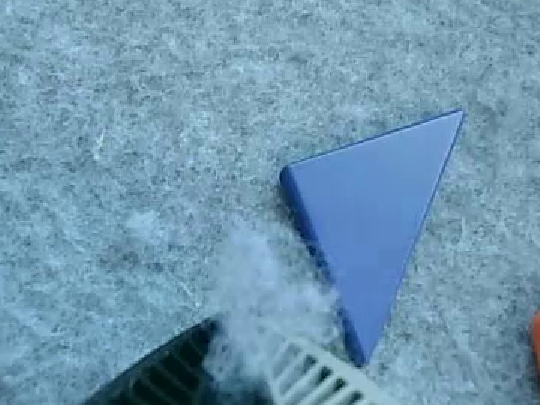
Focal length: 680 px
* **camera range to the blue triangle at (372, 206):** 15 centimetres
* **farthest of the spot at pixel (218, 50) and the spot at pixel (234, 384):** the spot at pixel (218, 50)
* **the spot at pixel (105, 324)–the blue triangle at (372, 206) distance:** 6 centimetres
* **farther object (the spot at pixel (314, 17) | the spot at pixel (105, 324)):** the spot at pixel (314, 17)
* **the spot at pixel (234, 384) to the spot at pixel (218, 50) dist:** 8 centimetres
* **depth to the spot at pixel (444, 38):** 17 centimetres
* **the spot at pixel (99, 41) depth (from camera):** 16 centimetres
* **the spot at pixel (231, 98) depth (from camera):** 16 centimetres
